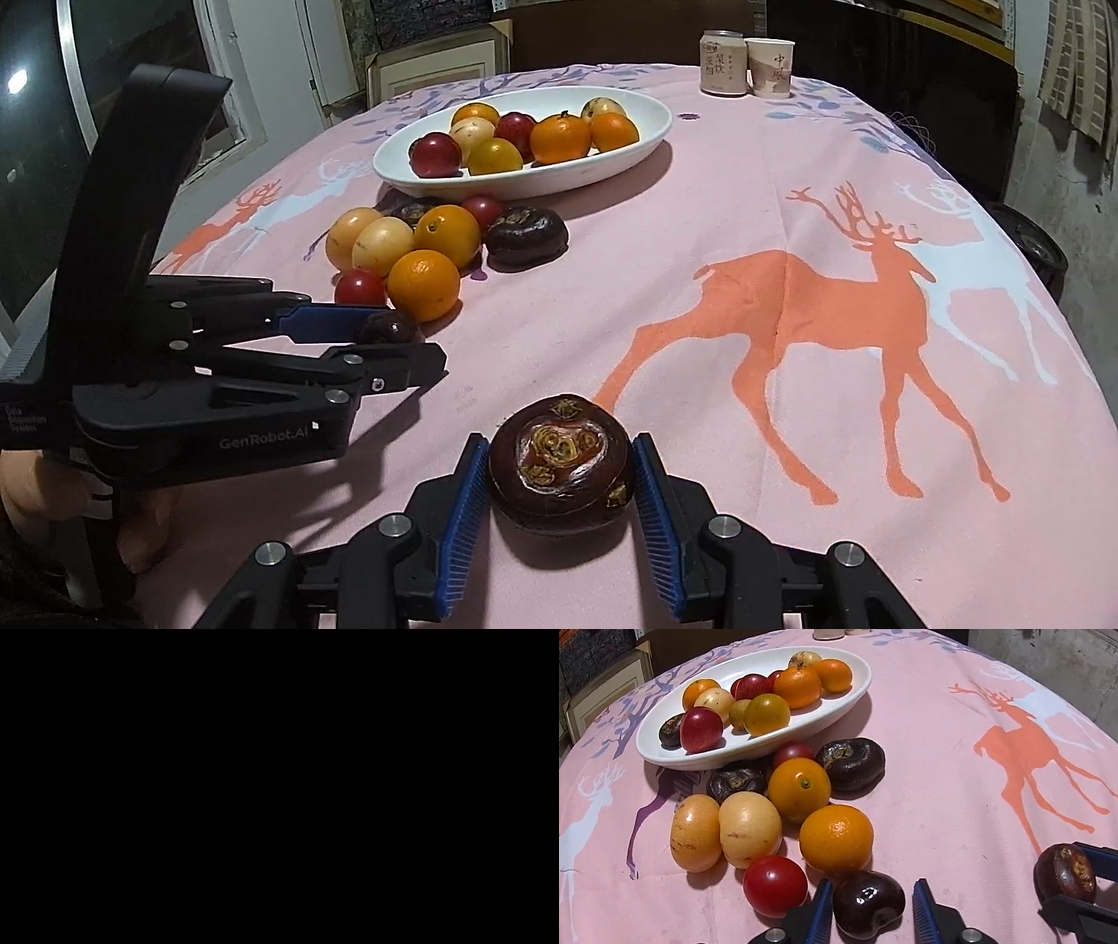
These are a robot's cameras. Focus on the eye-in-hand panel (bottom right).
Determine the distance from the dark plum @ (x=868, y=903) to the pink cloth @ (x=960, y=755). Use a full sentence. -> The real-world distance between the dark plum @ (x=868, y=903) and the pink cloth @ (x=960, y=755) is approximately 14.4cm.
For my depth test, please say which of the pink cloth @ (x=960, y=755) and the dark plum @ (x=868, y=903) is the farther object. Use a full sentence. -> In terms of distance to the camera, between the pink cloth @ (x=960, y=755) and the dark plum @ (x=868, y=903) the larger belongs to the pink cloth.
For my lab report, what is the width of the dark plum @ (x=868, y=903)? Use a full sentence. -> The span of the dark plum @ (x=868, y=903) from edge to edge is 3.2cm.
